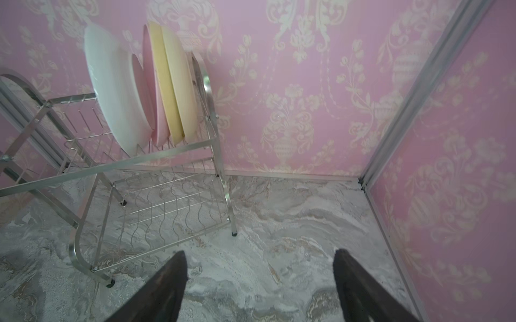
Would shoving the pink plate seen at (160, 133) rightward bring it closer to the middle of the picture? yes
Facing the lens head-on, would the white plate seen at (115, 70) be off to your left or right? right
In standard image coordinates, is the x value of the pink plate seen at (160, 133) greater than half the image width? no
